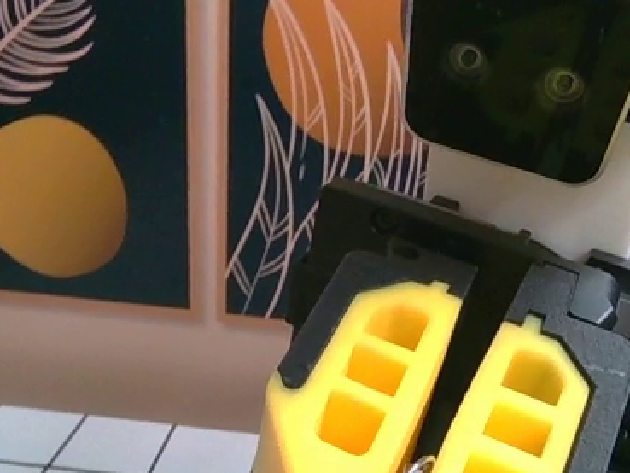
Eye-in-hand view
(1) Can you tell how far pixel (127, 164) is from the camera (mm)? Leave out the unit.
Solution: 739
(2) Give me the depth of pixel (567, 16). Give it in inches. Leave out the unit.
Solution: 4.6
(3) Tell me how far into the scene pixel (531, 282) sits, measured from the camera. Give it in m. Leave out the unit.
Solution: 0.137
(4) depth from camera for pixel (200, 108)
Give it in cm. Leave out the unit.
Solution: 70.9
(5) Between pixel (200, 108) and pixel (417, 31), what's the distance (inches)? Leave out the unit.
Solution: 23.6
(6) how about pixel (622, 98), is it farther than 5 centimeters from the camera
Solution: Yep.
